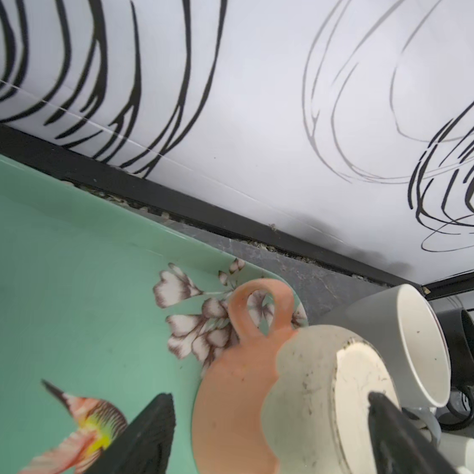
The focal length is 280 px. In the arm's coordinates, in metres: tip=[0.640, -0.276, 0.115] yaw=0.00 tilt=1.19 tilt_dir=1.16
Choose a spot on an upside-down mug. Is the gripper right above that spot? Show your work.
Upside-down mug: at (263, 406)
Spot straight below the gripper: (144, 411)
Offset right in the picture ~ 0.026 m
Offset up in the picture ~ 0.001 m
Picture right, in the arm's axes = (cos(yaw), sin(yaw)) = (cos(0.00), sin(0.00)) = (1.000, 0.000)
Picture up, in the arm's axes = (-sin(yaw), cos(yaw)) = (0.000, 1.000)
Move = offset right * picture right + offset up * picture up = 0.026 * (1.000, 0.000) + 0.001 * (0.000, 1.000) = (0.026, 0.001) m
Target = tip + move = (0.640, -0.276) + (0.026, 0.001) = (0.666, -0.275) m
Distance to move = sqrt(0.026**2 + 0.001**2) = 0.026 m
Lined up (within 0.02 m)? 0.026 >= 0.02, so no
